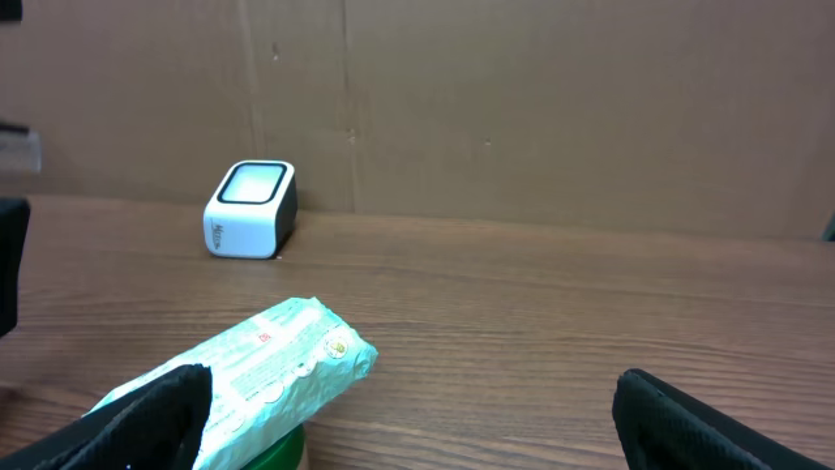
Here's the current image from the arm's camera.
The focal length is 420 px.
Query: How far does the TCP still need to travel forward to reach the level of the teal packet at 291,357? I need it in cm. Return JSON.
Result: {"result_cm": 9.0}
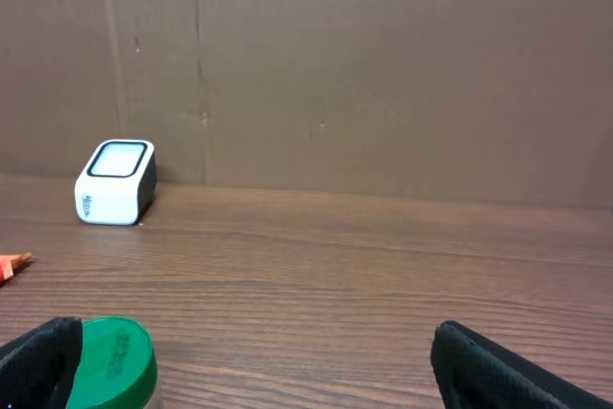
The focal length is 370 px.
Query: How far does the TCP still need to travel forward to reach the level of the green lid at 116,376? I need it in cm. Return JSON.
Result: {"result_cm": 7.0}
